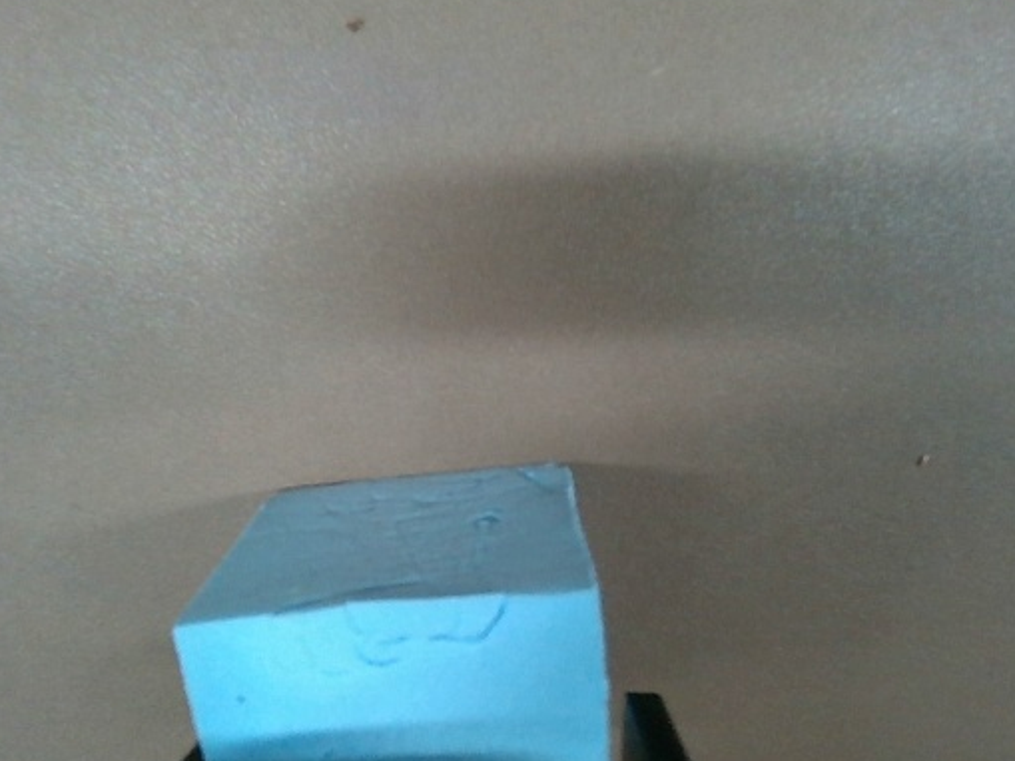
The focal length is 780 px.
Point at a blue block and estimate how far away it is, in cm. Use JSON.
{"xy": [403, 672], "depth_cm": 10.5}
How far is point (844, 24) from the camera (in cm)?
13.7
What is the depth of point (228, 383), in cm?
15.2
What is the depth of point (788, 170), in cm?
14.4
